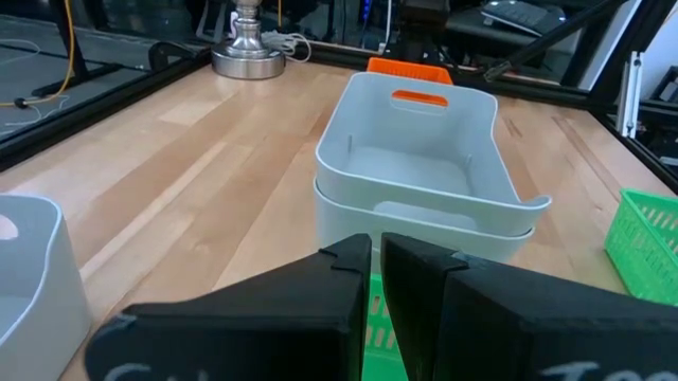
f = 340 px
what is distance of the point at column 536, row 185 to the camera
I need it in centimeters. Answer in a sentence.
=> The distance from the camera to the point at column 536, row 185 is 40.8 cm.
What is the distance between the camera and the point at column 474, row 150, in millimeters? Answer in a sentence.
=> The point at column 474, row 150 is at a depth of 359 mm.
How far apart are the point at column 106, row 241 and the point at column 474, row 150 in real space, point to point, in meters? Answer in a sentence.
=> The real-world distance between the point at column 106, row 241 and the point at column 474, row 150 is approximately 0.345 m.
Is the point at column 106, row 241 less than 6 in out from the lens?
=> nope
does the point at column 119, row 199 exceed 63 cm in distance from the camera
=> nope
